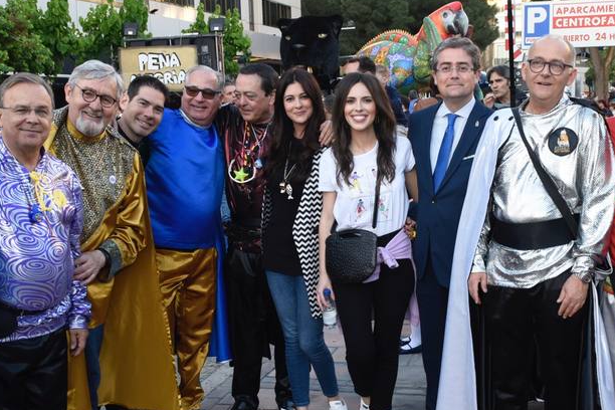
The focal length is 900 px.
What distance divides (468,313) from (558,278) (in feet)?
1.75

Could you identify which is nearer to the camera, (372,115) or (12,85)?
(12,85)

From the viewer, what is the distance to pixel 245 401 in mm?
5001

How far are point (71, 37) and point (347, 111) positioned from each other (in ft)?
56.0

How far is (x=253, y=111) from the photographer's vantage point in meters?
4.66

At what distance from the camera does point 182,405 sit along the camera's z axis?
477 centimetres

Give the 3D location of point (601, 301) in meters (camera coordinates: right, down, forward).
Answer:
(1.24, 0.41, 3.71)

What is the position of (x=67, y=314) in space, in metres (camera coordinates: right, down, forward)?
(-0.95, 0.44, 3.58)

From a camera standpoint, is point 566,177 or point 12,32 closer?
point 566,177

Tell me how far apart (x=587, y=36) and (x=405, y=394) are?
12814 mm

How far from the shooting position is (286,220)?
450 centimetres

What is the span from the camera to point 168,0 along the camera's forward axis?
38725 mm

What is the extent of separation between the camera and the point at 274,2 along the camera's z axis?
50318 mm

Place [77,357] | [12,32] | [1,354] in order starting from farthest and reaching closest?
[12,32]
[77,357]
[1,354]

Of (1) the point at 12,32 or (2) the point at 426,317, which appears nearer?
(2) the point at 426,317

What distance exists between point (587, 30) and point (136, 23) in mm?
11714

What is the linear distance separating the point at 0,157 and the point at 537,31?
50.3 feet

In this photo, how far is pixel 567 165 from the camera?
360 centimetres

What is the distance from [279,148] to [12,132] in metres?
1.45

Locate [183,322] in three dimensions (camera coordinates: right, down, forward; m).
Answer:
(-0.66, 0.63, 4.82)

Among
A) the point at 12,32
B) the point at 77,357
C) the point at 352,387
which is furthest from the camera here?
the point at 12,32

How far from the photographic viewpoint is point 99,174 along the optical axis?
13.9 ft

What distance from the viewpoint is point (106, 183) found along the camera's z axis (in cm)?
423
